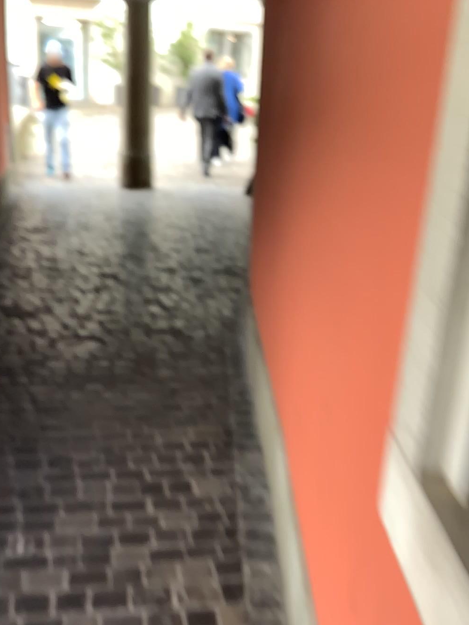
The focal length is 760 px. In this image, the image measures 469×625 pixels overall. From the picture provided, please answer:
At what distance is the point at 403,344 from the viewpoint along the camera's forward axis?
3.24 feet

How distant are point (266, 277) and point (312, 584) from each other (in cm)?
148

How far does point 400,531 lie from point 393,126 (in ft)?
1.94

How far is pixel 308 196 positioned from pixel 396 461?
1478mm

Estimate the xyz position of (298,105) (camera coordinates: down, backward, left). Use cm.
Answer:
(-68, -255, -21)

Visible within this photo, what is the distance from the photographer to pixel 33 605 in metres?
1.92

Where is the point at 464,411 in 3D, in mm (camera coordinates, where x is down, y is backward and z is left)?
(106, -819, -245)

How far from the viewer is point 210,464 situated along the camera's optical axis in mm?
2708

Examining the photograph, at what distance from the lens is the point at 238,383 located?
3443 mm

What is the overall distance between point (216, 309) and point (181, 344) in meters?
0.69

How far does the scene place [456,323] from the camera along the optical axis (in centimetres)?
85

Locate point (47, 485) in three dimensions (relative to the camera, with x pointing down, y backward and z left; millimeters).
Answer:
(573, -2490, 618)

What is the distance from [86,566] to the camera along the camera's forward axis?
2.10 m

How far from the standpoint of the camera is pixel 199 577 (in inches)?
81.8

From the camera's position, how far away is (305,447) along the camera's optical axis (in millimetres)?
1913

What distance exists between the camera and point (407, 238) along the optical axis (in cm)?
98

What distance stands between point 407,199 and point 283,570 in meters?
1.38

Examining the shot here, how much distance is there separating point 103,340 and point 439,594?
318 cm
